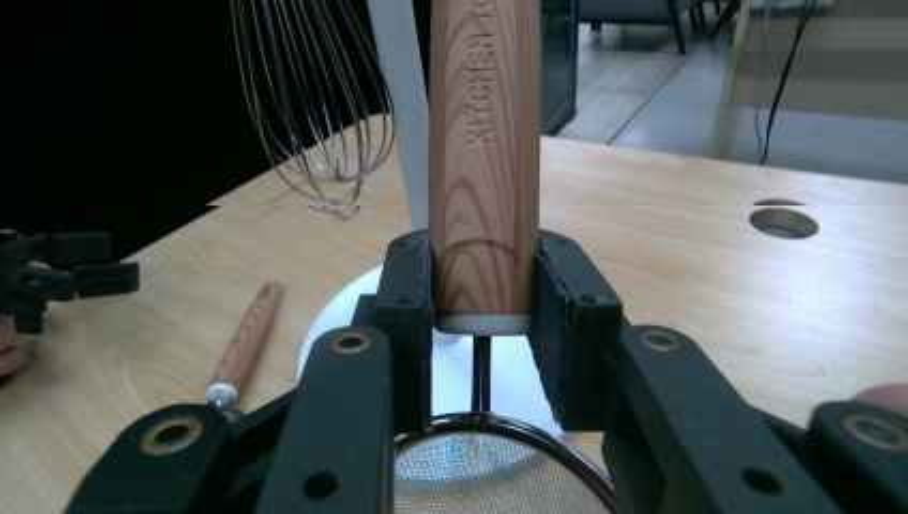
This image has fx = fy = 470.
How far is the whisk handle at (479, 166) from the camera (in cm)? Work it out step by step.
Real span ≈ 2.3 cm
Edge pixels: (432, 166), (539, 167)
Span in the image = √((539 − 432)² + (167 − 166)²) = 107 px
Depth = focal length × real span ÷ span in the image = 470 × 2.3 ÷ 107 = 10.1 cm
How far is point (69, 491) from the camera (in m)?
0.280
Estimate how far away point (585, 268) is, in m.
0.090
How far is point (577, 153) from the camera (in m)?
0.544
